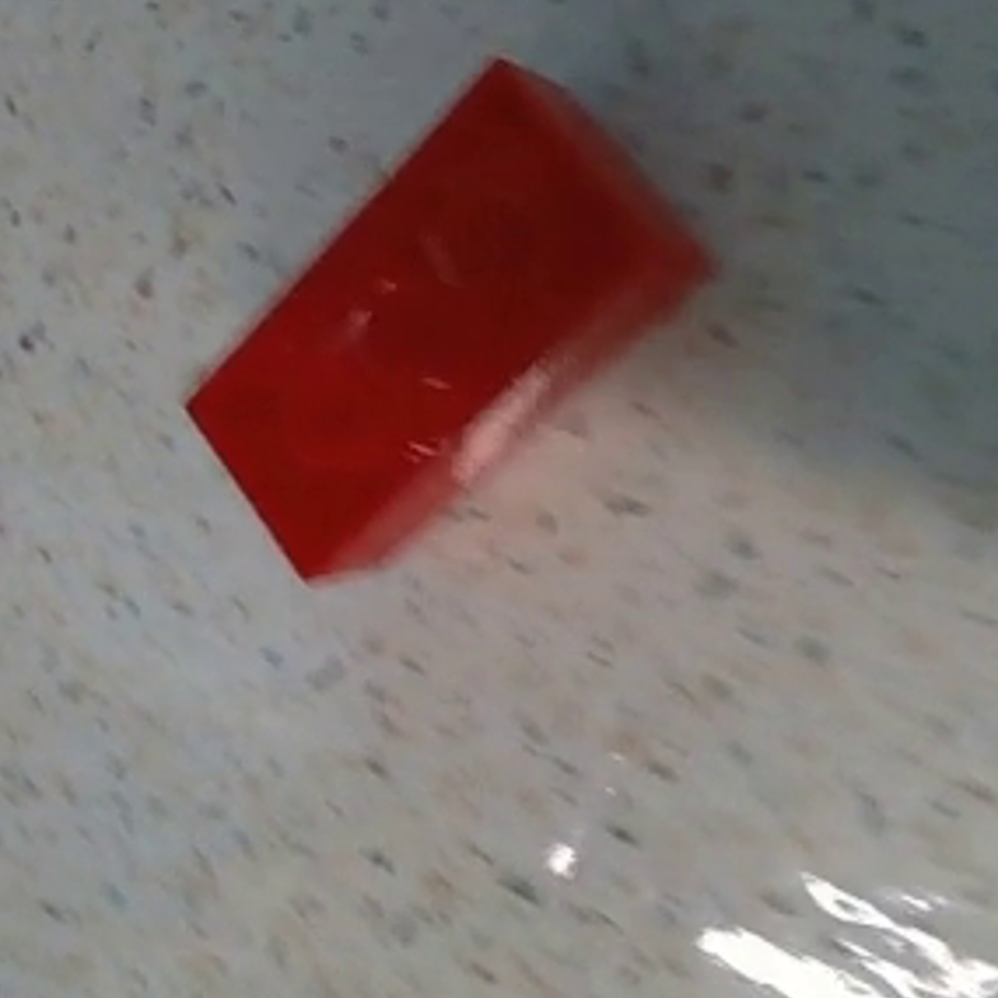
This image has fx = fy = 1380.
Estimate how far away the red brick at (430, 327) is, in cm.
16.9
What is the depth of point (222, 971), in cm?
21.9
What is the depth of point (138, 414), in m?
0.220
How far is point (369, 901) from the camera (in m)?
0.205
